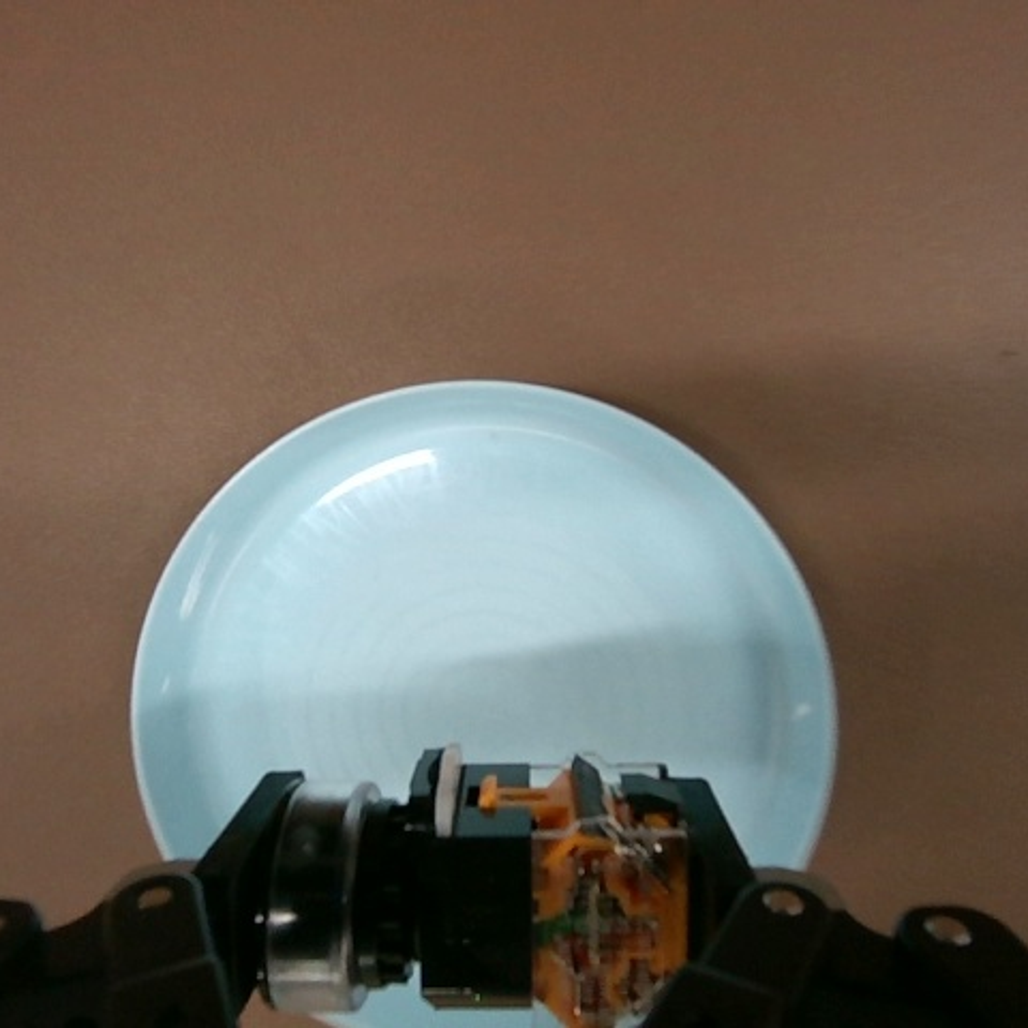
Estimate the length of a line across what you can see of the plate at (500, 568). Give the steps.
Real span ≈ 17.5 cm
Edge pixels: (145, 617), (818, 626)
Span in pixels = sqrt((818 - 145)^2 + (626 - 617)^2) = 673 px
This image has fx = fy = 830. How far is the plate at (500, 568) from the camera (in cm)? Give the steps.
Distance from the camera = focal length * real span / span in pixels = 830 * 17.5 / 673 = 21.6 cm
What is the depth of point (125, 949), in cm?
9.8
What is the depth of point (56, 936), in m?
0.110
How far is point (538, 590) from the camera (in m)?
0.227
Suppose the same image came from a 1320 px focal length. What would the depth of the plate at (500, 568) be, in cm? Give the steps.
Distance from the camera = focal length * real span / span in pixels = 1320 * 17.5 / 673 = 34.3 cm
